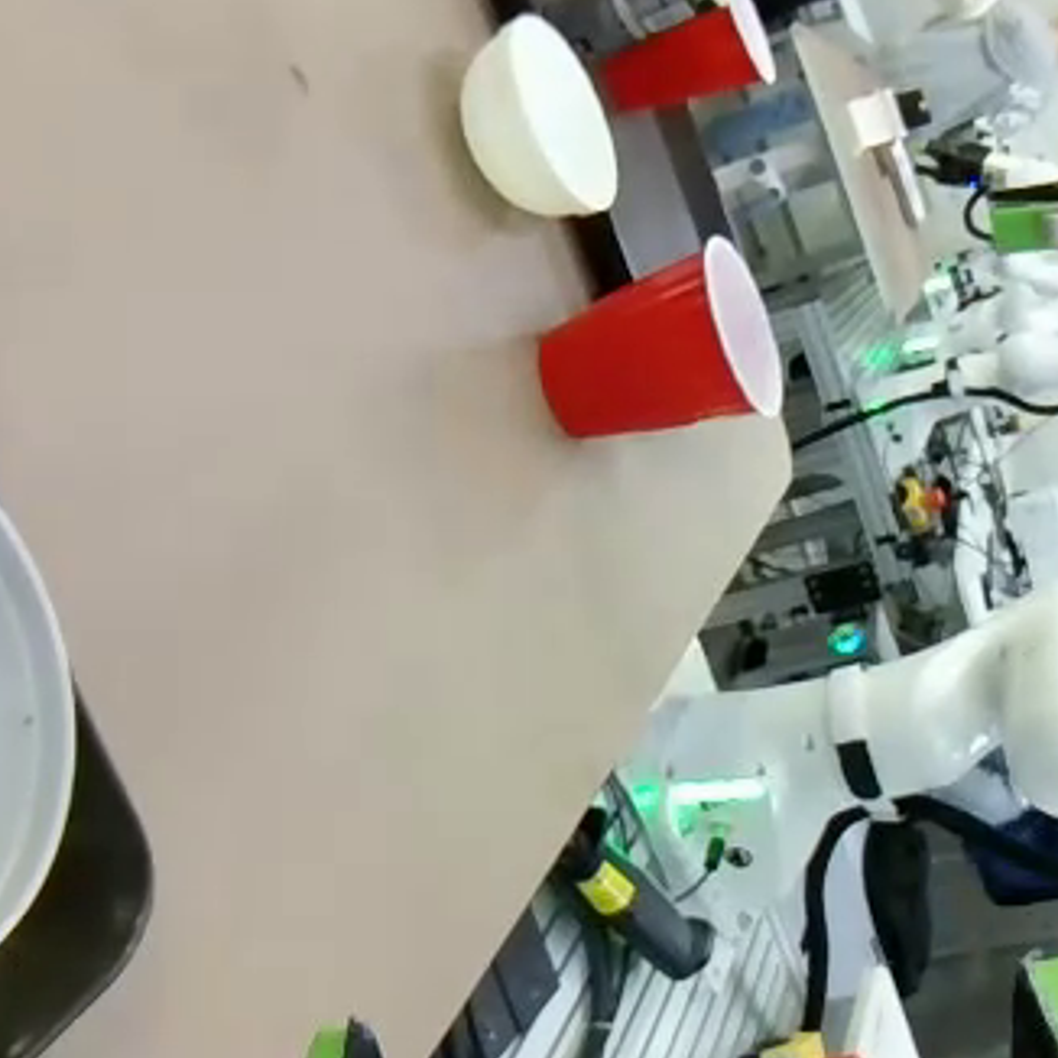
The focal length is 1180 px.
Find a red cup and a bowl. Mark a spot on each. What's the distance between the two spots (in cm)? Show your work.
Red cup: at (679, 348), depth ≈ 57.8 cm
Bowl: at (533, 121), depth ≈ 55.4 cm
Offset in the image plane ≈ 13.4 cm
Depth offset = 57.8 − 55.4 = 2.4 cm
Straight-line distance = √(offset in the image plane² + depth offset²) = √(13.4² + 2.4²) = 13.6 cm
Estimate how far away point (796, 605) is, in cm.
245.1
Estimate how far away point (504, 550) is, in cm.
53.7
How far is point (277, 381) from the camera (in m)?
0.422
